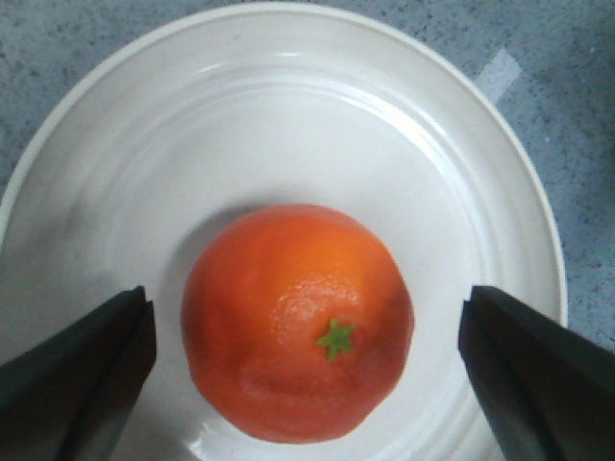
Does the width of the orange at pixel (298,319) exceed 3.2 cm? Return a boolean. True
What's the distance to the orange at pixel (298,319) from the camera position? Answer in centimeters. About 11.9 cm.
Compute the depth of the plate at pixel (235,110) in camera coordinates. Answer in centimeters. The depth is 17.8 cm.
